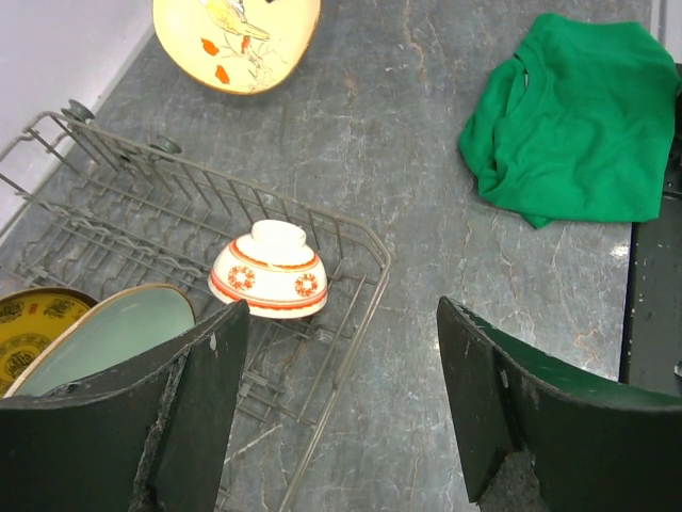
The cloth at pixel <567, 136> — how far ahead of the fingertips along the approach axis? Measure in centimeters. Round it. 33 cm
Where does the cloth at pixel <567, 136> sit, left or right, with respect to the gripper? Right
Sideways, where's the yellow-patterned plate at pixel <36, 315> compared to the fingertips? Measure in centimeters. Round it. 27 cm to the left
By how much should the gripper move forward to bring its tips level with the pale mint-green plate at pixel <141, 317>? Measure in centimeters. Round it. 9 cm
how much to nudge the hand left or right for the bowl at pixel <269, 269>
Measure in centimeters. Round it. 6 cm to the left
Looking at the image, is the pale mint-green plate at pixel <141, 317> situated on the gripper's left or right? Left
